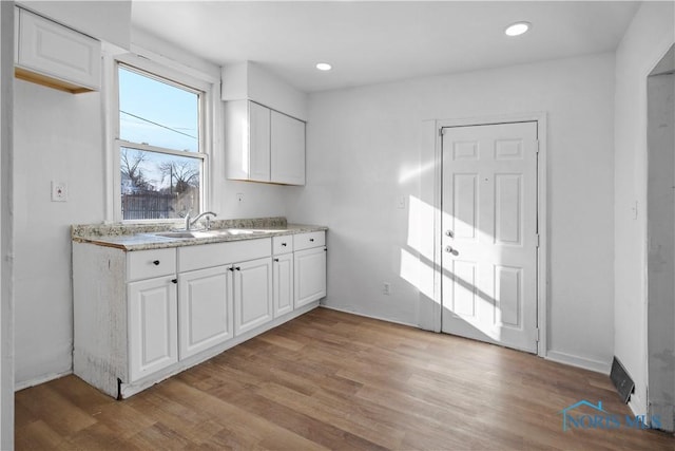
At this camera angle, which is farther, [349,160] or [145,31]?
[349,160]

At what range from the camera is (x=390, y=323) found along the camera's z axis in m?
3.45

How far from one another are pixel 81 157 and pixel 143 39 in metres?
1.00

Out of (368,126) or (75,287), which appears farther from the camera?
(368,126)

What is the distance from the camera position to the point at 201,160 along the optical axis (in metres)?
3.21

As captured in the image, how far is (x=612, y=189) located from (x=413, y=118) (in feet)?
5.53

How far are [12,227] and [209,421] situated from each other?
1.85 m

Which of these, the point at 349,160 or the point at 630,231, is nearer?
the point at 630,231

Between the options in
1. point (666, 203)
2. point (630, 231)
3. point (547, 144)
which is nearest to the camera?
point (666, 203)

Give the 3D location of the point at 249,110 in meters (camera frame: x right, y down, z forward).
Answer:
(-0.81, -1.06, 3.19)

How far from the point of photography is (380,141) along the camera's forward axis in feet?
11.5

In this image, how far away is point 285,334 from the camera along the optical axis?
311cm

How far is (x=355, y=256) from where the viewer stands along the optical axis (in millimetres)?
3699

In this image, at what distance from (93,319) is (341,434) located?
168 cm

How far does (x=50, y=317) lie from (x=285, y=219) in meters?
2.32

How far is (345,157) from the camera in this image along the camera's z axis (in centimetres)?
371

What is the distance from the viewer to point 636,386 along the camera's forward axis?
2.05 m

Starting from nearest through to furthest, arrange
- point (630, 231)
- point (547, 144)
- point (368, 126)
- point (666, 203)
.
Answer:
1. point (666, 203)
2. point (630, 231)
3. point (547, 144)
4. point (368, 126)

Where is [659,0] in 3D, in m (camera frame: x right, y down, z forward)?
(1.63, -1.14, 1.75)

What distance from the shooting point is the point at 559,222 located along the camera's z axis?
2.74 m

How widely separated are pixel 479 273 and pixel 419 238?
62 centimetres

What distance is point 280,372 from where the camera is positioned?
2.42 meters

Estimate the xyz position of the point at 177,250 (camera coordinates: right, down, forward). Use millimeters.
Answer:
(-1043, 165, 2264)
